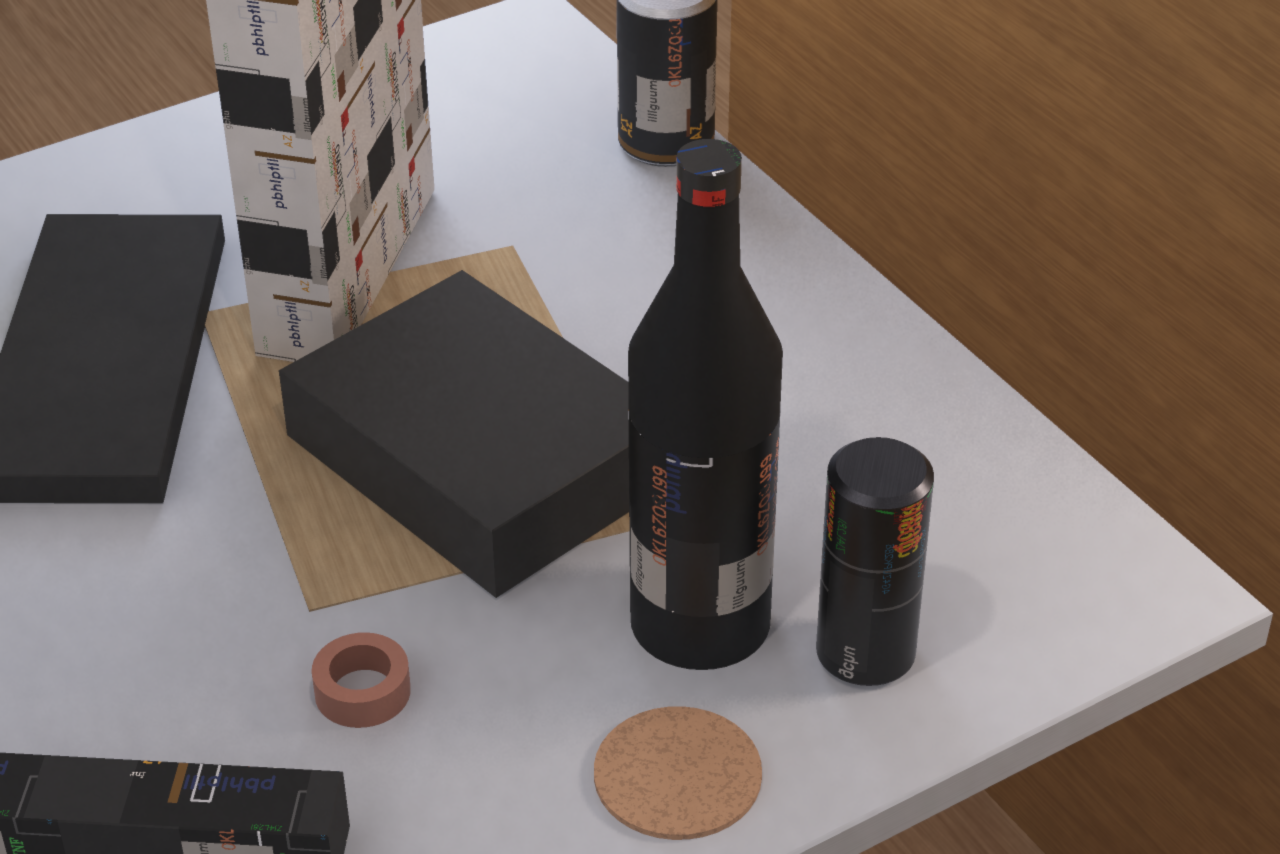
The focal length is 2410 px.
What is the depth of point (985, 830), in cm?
199.7
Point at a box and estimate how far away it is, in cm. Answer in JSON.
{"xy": [469, 429], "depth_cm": 134.0}
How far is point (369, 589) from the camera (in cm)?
131.7
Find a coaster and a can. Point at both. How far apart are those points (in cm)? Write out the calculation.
Coaster: pixel (677, 773), depth ≈ 121.3 cm
Can: pixel (873, 560), depth ≈ 119.9 cm
Gap across the image ≈ 14.6 cm
Depth gap = 121.3 - 119.9 = 1.4 cm
Straight-line distance = √(gap across the image² + depth gap²) = √(14.6² + 1.4²) = 14.7 cm
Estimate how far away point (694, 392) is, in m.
1.150
